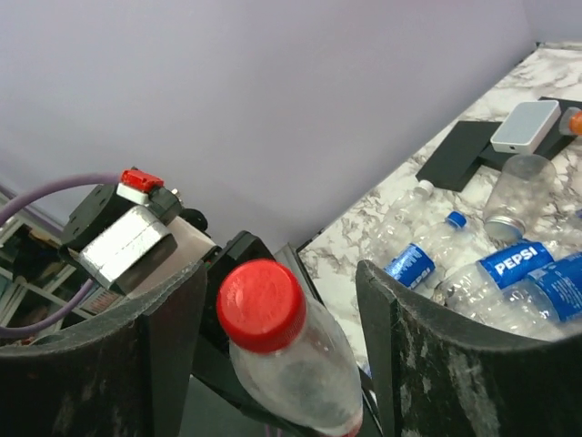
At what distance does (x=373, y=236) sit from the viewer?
28.62 inches

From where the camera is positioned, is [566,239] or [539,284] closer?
[539,284]

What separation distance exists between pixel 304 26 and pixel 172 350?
2.296ft

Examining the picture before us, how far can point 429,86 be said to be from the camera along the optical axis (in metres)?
0.800

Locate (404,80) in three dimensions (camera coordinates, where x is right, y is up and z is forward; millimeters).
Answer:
(242, 308, 778)

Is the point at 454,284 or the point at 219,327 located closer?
the point at 219,327

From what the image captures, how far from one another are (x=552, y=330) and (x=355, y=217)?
44.1cm

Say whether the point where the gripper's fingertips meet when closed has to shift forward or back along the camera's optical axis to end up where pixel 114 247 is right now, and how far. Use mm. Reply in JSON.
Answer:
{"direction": "forward", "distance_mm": 28}

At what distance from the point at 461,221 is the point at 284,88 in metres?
0.421

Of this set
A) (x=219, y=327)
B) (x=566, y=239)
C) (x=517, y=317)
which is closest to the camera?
(x=219, y=327)

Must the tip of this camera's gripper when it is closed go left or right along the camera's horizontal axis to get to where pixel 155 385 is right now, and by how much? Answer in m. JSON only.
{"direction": "left", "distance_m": 0.031}

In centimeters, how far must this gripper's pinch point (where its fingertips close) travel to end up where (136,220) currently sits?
8.4

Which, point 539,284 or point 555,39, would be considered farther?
point 555,39

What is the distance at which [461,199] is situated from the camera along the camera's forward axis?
651mm

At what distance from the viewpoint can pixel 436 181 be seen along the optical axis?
2.265ft

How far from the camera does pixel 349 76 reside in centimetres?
74.1

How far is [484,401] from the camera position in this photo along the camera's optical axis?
55 millimetres

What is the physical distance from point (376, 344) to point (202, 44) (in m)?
0.667

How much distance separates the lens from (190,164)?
0.739m

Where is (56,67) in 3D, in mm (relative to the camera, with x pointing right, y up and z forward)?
(-400, 259, 594)

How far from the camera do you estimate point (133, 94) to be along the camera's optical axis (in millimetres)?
646

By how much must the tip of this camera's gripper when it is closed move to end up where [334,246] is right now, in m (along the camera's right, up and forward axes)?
(0.095, -0.036, 0.646)

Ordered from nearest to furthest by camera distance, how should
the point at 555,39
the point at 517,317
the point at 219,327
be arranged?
the point at 219,327, the point at 517,317, the point at 555,39

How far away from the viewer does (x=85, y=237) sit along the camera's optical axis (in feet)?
0.779

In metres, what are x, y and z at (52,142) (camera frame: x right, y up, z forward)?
(-0.445, 0.145, 0.649)

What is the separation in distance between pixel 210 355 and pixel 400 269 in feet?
1.391

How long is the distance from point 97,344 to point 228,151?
70.8cm
